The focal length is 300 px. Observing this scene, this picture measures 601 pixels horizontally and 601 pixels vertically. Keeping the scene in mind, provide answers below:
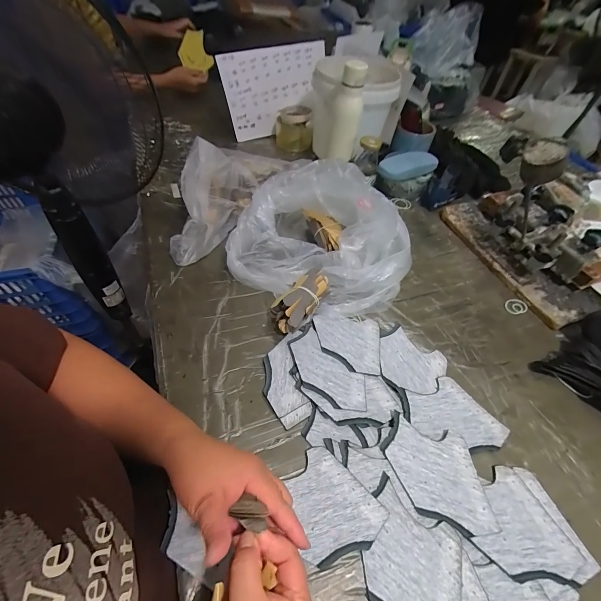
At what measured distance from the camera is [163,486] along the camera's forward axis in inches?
12.71

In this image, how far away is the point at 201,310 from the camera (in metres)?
0.479

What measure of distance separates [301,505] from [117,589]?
0.594ft

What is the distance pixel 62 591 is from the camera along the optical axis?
0.591 ft

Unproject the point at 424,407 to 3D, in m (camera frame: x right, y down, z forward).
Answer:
(0.171, 0.148, 0.409)

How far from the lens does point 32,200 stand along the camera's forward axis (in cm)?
107.4

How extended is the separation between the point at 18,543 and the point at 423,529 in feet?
1.154

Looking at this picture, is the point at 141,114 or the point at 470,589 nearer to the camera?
the point at 470,589

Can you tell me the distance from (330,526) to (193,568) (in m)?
0.141

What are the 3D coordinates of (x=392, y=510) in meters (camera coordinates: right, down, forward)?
(0.103, 0.235, 0.332)

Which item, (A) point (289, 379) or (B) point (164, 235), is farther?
(B) point (164, 235)

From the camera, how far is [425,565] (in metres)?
0.305

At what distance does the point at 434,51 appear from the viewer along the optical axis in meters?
0.929

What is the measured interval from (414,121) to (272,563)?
33.94 inches

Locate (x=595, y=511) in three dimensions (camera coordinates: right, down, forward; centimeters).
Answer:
(35.0, 25.0, 35.1)

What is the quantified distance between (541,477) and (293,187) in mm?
539

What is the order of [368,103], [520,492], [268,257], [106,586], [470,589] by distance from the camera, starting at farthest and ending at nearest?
[368,103]
[268,257]
[520,492]
[470,589]
[106,586]

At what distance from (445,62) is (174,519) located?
51.91 inches

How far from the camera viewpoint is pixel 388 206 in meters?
0.465

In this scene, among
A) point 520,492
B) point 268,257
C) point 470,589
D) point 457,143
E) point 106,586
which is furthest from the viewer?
point 457,143

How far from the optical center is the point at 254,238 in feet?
1.661

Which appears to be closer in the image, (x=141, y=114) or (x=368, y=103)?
(x=368, y=103)

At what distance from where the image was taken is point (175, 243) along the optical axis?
1.815 ft
